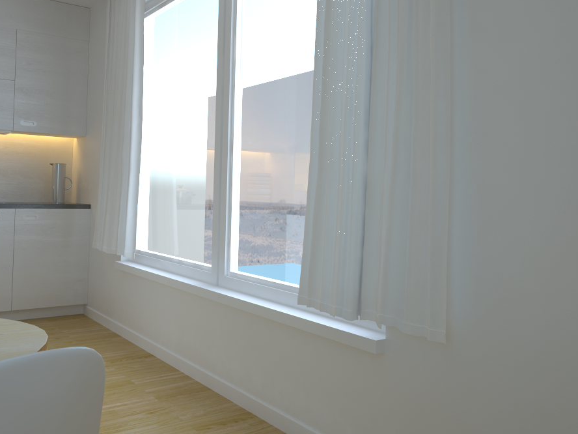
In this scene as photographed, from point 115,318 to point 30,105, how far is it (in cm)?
195

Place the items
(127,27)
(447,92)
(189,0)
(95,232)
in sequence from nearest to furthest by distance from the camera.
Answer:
1. (447,92)
2. (189,0)
3. (127,27)
4. (95,232)

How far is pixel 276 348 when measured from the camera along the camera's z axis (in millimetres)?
2726

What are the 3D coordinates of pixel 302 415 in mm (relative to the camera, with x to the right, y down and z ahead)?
(60, 859, 2568)

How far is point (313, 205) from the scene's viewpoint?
2376 mm

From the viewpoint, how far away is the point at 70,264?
4.88 metres

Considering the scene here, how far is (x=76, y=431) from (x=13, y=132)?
4829mm

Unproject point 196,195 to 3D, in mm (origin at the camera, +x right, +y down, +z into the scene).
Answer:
(-573, -136, 3575)

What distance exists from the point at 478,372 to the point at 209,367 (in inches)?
69.6

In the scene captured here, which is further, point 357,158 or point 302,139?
point 302,139

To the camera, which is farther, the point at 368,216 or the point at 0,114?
the point at 0,114

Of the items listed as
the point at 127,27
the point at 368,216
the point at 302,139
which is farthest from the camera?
the point at 127,27

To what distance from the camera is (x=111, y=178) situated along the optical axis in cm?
419

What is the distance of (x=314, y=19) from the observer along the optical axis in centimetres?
264

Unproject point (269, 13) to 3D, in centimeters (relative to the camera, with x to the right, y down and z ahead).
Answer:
(-10, -106, 293)

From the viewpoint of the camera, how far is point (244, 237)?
3.13m

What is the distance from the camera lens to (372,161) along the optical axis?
2085 millimetres

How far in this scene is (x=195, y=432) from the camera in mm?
2637

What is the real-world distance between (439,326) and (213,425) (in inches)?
52.7

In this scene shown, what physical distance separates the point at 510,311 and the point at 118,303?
3289 millimetres

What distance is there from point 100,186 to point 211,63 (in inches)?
64.7

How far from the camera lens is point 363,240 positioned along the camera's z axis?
2.14 metres

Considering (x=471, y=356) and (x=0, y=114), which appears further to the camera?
(x=0, y=114)
